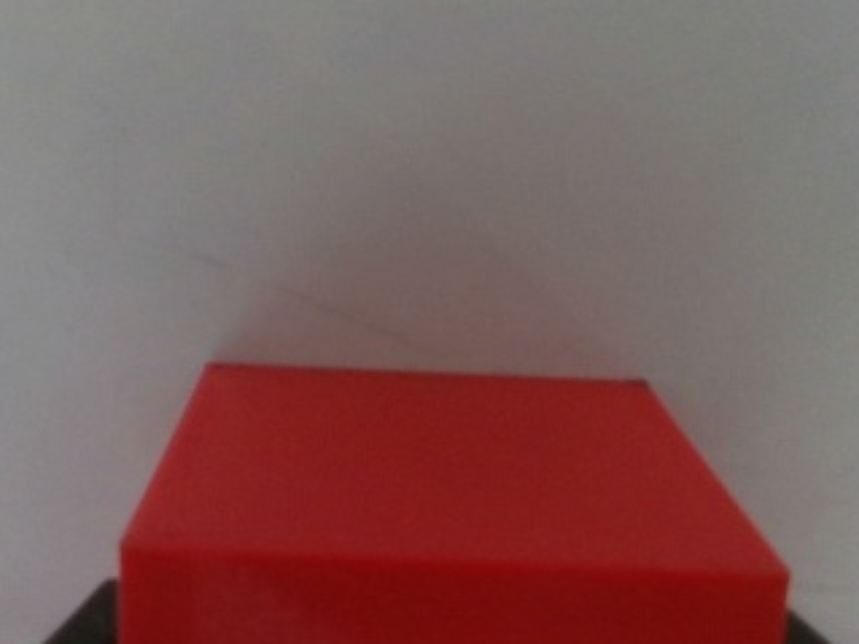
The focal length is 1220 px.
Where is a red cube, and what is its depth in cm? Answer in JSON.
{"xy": [451, 591], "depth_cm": 9.0}
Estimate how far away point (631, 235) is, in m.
0.135
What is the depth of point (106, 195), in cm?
13.3
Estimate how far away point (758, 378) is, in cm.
14.0
